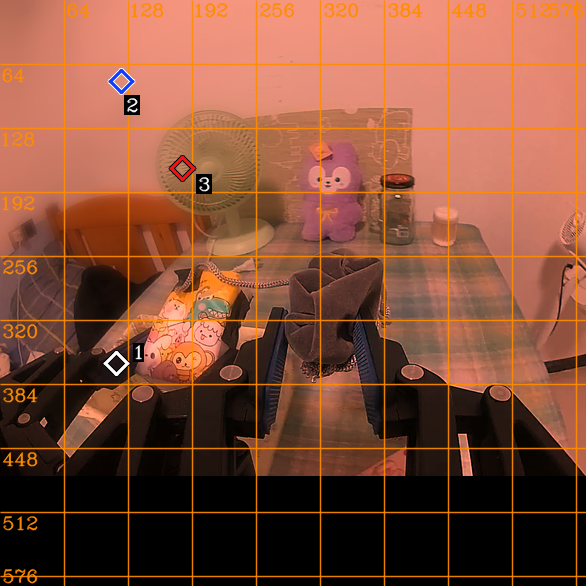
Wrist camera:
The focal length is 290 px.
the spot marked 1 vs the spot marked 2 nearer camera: the spot marked 1
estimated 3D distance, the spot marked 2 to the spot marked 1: 911 mm
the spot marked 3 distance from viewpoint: 529 mm
